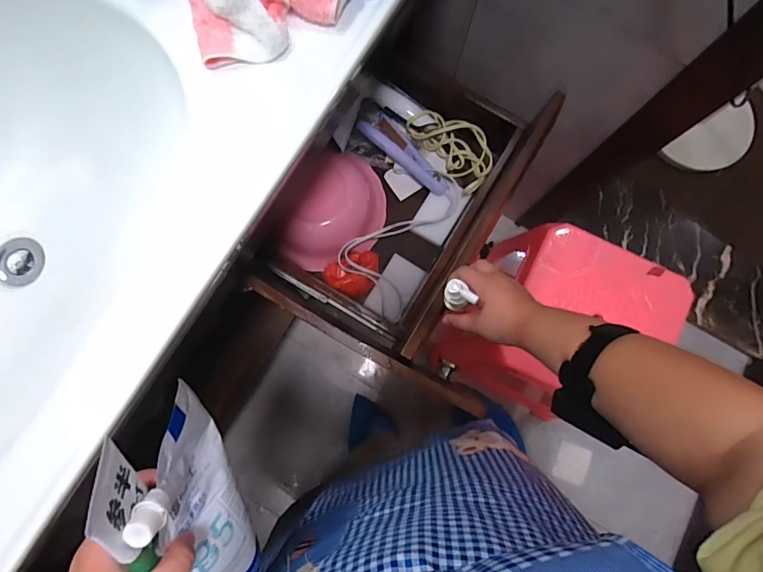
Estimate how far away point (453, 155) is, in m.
0.679
